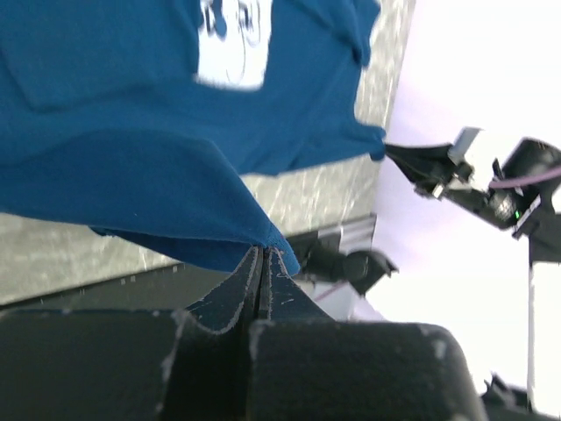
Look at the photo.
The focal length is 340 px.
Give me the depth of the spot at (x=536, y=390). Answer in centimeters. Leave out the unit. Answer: 41.0
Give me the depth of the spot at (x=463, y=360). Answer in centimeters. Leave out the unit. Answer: 3.1
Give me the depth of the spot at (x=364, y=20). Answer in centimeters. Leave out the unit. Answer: 55.4
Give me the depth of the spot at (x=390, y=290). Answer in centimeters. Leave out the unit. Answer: 52.4
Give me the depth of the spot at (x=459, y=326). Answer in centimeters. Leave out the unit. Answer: 78.1
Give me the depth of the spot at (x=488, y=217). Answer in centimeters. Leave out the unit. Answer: 46.3
